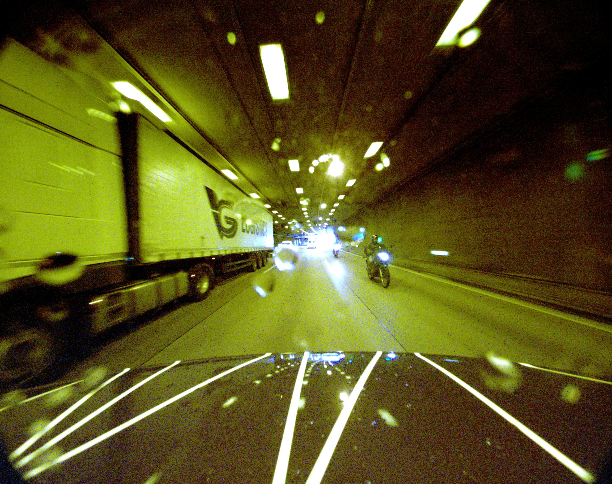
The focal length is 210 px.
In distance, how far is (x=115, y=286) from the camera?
10.5 feet

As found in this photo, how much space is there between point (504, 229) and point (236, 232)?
9331 mm

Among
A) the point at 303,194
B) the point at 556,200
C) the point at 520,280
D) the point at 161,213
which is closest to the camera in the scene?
the point at 161,213

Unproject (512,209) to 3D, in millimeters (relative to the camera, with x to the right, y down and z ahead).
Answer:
(6284, -1056, 6569)

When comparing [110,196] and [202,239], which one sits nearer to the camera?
[110,196]

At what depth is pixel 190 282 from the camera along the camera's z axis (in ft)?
17.7

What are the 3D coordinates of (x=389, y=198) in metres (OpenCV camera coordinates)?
(6.31, -3.48, 16.42)

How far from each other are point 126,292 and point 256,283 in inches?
205

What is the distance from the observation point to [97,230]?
304cm

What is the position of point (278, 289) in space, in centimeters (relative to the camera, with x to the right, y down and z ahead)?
(-103, 159, 760)

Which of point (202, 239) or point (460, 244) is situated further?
point (460, 244)

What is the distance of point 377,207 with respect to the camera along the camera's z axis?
1971 centimetres

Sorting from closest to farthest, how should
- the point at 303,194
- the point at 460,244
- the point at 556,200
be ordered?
the point at 556,200 < the point at 460,244 < the point at 303,194

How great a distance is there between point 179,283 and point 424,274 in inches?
373

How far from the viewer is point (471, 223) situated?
8.28 m

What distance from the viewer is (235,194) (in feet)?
28.8

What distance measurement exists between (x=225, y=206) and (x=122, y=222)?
4.35 metres

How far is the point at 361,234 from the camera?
27465 mm

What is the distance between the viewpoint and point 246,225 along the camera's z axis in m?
10.1

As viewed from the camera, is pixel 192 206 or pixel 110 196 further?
pixel 192 206

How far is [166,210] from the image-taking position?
4474 millimetres

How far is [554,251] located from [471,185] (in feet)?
11.6

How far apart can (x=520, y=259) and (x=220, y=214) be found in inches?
368
